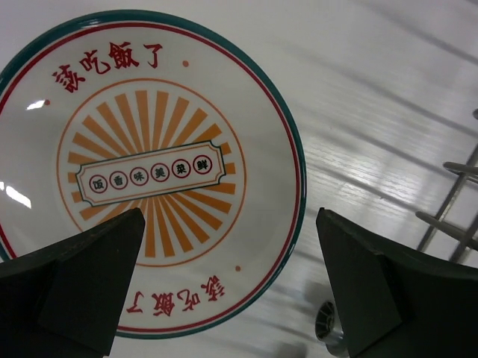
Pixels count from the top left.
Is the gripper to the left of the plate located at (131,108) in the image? No
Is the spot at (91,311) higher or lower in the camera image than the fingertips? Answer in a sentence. In the camera image, the spot at (91,311) appears lower than the fingertips.
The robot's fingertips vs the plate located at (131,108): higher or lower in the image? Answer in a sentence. In the image, the robot's fingertips appear lower than the plate located at (131,108).
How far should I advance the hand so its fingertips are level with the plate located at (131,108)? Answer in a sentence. To be level with the plate located at (131,108), the gripper must still advance 7 cm.
